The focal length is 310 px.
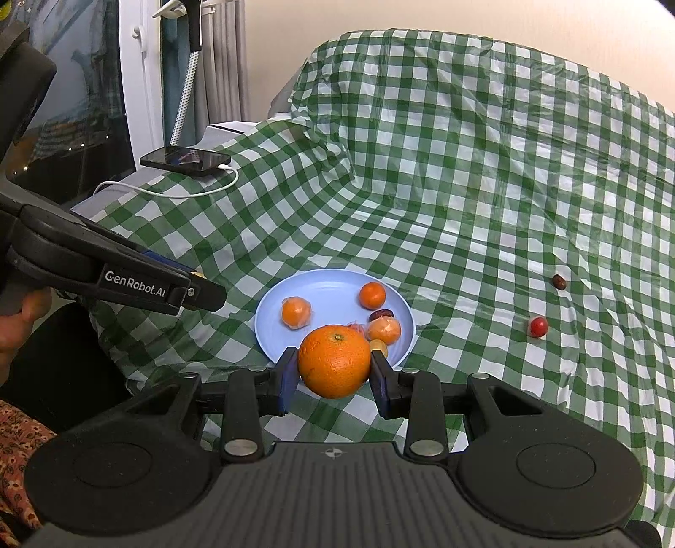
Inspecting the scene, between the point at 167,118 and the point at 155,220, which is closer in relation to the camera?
the point at 155,220

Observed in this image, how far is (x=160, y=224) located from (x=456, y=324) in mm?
416

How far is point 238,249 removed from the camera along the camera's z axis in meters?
0.45

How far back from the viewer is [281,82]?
3.044 feet

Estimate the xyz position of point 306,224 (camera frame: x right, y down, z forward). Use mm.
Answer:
(-53, -104, 575)

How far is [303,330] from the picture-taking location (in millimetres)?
392

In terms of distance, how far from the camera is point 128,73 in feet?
2.45

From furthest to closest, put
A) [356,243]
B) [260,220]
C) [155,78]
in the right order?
[155,78], [356,243], [260,220]

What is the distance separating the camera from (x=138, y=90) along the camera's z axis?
805mm

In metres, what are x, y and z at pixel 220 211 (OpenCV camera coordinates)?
(-0.170, -0.102, 0.437)

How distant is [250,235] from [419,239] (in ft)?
1.01

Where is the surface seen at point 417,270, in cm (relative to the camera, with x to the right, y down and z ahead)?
(13.4, -1.7, 50.9)

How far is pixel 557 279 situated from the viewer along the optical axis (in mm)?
468

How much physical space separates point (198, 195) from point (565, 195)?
2.286ft

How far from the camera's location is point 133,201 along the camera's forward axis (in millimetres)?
351

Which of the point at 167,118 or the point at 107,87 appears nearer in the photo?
the point at 167,118

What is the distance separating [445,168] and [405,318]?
0.40 m

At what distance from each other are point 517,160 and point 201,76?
2.924ft

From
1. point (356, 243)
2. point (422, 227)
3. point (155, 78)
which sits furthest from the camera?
point (155, 78)

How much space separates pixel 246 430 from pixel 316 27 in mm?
1090

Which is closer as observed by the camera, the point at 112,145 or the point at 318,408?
the point at 318,408

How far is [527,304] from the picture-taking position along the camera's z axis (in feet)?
1.45

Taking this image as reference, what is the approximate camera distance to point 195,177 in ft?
1.38
